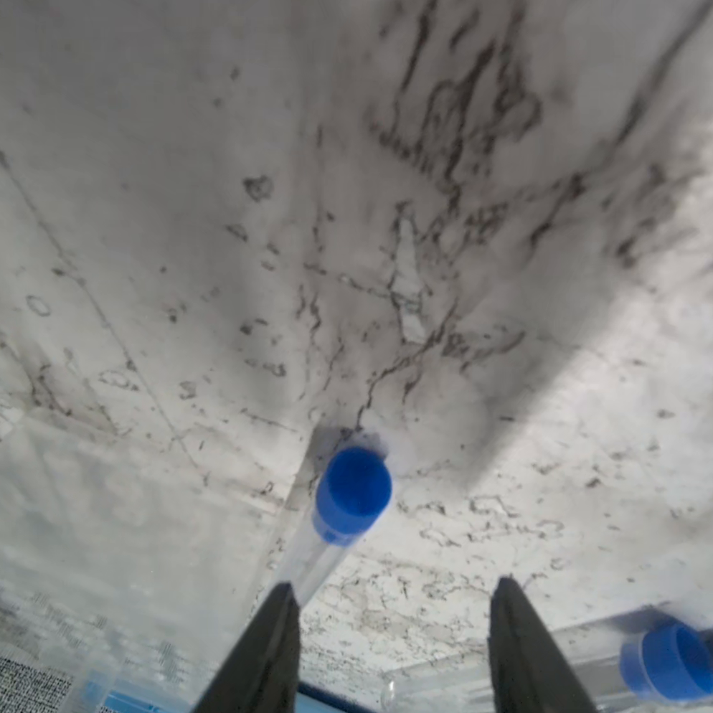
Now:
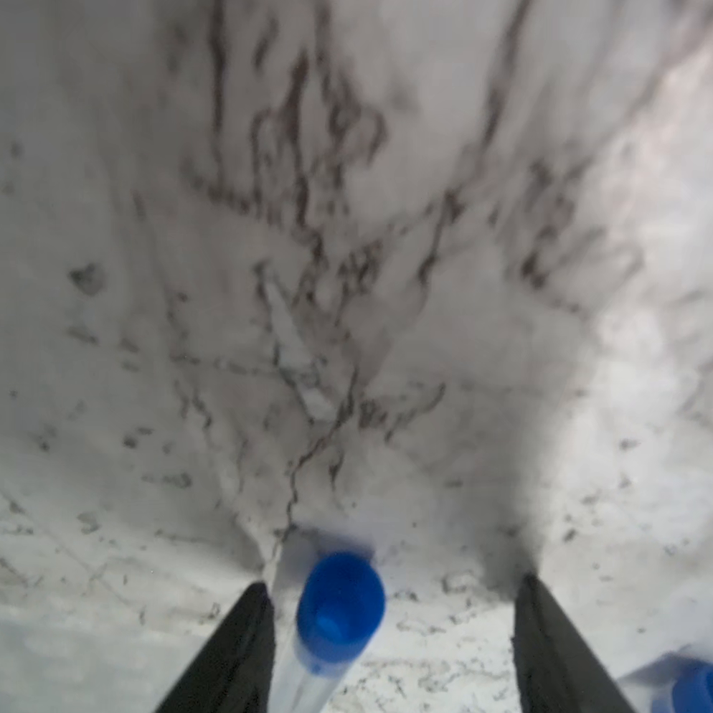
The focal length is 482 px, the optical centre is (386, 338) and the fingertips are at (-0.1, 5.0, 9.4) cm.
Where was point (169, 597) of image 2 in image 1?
[233, 468]
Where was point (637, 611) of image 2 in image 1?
[632, 562]
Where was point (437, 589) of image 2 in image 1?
[464, 507]
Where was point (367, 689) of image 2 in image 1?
[376, 584]
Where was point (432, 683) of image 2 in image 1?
[435, 590]
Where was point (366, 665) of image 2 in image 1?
[381, 562]
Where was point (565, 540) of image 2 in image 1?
[588, 486]
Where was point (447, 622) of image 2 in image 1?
[464, 539]
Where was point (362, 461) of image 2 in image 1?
[435, 384]
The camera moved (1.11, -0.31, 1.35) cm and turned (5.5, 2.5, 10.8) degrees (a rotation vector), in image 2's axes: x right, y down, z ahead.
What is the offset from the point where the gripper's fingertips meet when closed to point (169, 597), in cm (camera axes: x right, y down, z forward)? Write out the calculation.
Same point in image 1: (233, 468)
Lens distortion: small
Without the rotation = (233, 468) rotated by (-5.5, -2.5, -10.8) degrees = (237, 551)
Shift in x = 237 − 169 = 68 px
Pixels from centre = 237 − 386 = -149 px
Depth = (focal length × move right − pixels from centre × move ahead) / shift = (482 × 1.11 − (-149) × 1.35) / 68 = (535.02 − (-201.15)) / 68 = 736.17 / 68 = 10.8 cm
Right of the camera ≈ -4.8 cm
Down from the camera ≈ 5.4 cm
From the fingertips = (right, down, depth) − fingertips = (-4.8, 5.4, 10.8) − (-0.1, 5.0, 9.4) = (-4.7, 0.4, 1.4) cm
If I closed now, would that point be between the fingertips? maybe
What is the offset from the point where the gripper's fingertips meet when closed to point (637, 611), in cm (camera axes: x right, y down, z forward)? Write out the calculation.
Same point in image 1: (632, 562)
Lens distortion: small
Without the rotation = (632, 562) rotated by (-5.5, -2.5, -10.8) degrees = (659, 564)
Shift in y = 564 − 611 = -47 px
Pixels from centre = 564 − 338 = 226 px
Depth = (focal length × move down − pixels from centre × move ahead) / shift = (482 × (-0.31) − 226 × 1.35) / (-47) = (-149.42 − 305.1) / (-47) = -454.52 / (-47) = 9.7 cm
Right of the camera ≈ 5.0 cm
Down from the camera ≈ 5.1 cm
From the fingertips = (right, down, depth) − fingertips = (5.0, 5.1, 9.7) − (-0.1, 5.0, 9.4) = (5.1, 0.1, 0.3) cm
If I closed now, would that point be between the fingertips? no
